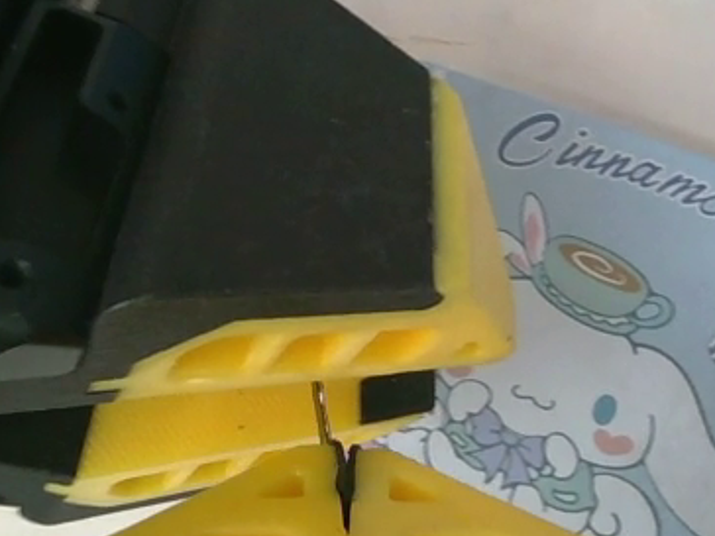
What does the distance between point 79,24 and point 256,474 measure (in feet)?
0.178

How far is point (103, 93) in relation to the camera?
0.270ft

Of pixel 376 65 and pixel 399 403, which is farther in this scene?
pixel 399 403

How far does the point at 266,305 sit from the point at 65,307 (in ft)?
0.062

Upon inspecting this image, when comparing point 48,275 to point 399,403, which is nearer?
point 48,275

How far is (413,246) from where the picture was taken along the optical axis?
0.087m

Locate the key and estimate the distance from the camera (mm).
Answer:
(321, 401), 124 mm

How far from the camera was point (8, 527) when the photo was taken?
0.290m

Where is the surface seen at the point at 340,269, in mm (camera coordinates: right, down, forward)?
(-2, 0, 80)

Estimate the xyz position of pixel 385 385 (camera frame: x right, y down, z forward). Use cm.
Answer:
(0.5, 2.0, 13.4)

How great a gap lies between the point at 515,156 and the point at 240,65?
0.161 metres

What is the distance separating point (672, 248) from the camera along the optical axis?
0.712ft

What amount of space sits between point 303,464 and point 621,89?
286 millimetres

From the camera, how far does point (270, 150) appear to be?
0.274ft

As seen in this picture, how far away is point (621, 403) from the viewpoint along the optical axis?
0.668ft

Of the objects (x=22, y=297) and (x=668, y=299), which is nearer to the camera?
(x=22, y=297)

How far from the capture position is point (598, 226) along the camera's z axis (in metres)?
0.223

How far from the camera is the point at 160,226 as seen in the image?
7.3 cm
